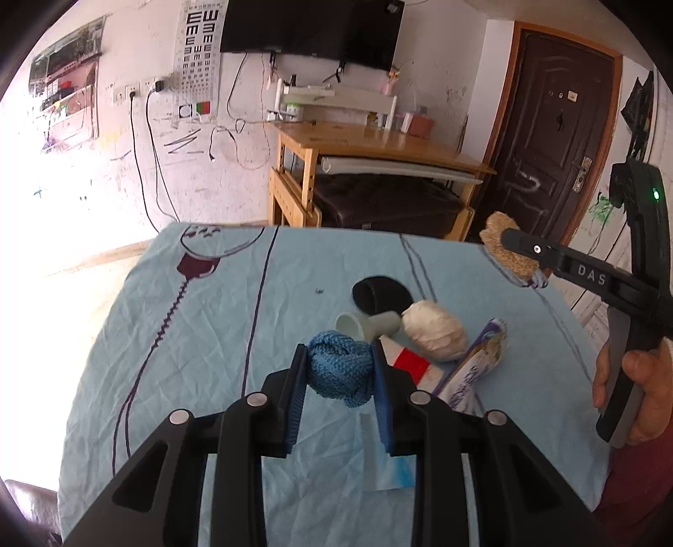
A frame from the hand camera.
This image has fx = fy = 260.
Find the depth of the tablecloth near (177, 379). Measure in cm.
Around 14.6 centimeters.
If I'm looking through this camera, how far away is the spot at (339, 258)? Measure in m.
Around 0.271 meters.
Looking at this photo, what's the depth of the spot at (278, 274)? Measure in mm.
Around 240 millimeters.
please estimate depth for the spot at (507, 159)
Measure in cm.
Around 145.7 centimeters.
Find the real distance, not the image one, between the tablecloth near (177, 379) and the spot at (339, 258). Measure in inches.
Around 7.6 inches.
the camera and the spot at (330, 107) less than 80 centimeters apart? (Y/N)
N.
